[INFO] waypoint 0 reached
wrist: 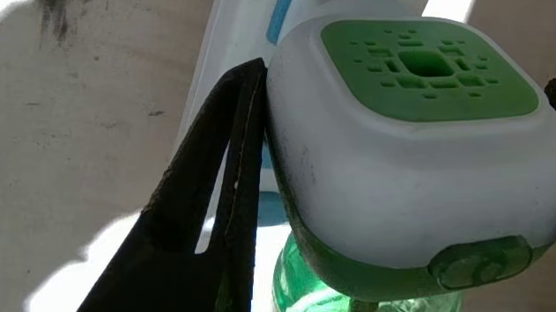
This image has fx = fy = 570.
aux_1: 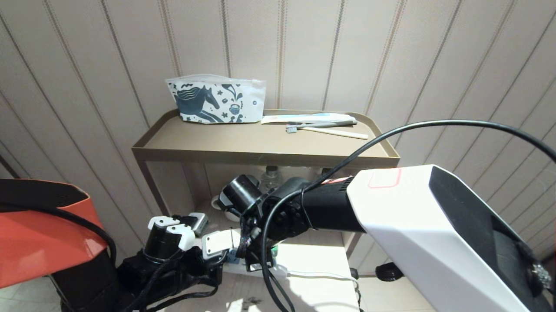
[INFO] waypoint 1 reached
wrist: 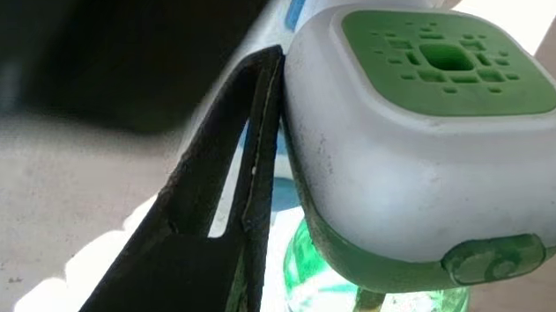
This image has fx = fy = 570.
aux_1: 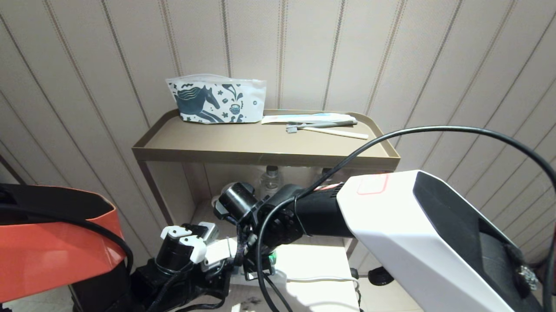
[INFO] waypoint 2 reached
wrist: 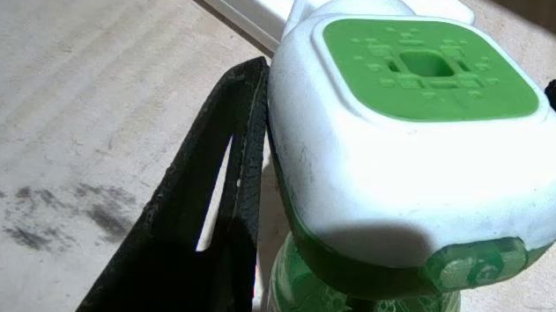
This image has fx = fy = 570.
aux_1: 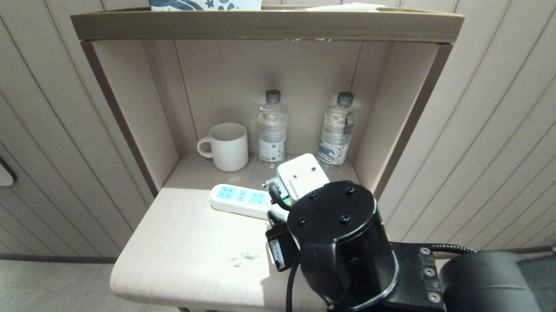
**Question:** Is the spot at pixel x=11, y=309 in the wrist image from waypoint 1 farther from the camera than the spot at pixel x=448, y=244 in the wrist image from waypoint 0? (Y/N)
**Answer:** Y

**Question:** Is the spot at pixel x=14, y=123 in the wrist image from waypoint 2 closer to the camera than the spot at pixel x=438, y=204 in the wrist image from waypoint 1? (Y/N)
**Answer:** N

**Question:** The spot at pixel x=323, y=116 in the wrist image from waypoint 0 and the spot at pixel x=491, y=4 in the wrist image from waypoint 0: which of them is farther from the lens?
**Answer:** The spot at pixel x=491, y=4 in the wrist image from waypoint 0

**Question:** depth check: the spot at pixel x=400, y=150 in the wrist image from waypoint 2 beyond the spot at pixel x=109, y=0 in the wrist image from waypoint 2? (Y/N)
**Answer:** N

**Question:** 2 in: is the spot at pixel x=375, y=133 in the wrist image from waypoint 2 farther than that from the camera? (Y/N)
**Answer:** Y

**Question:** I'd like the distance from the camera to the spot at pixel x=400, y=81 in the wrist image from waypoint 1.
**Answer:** About 3.8 in

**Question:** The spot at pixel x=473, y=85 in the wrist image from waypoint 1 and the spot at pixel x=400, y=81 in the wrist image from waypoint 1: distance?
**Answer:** About 0.5 in

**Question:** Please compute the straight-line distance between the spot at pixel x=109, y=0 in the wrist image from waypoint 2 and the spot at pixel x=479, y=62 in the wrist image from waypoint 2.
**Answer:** About 6.4 in

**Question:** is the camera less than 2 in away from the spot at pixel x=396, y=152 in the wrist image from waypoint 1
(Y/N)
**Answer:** N

